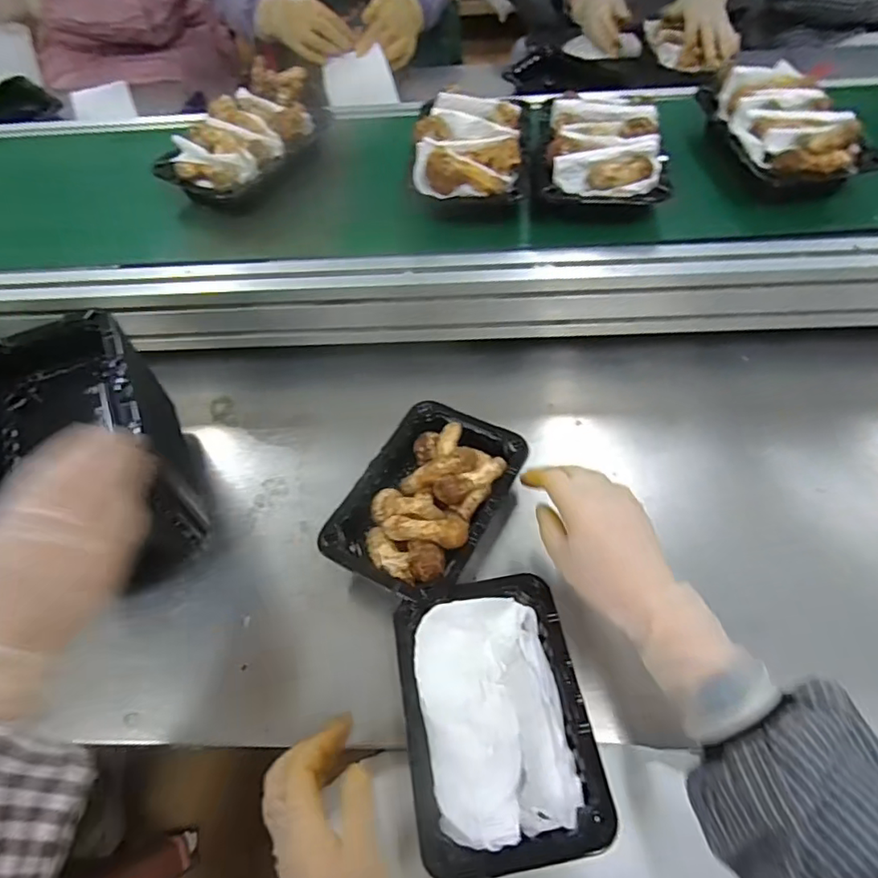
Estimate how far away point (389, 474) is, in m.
0.490
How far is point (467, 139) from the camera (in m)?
0.584
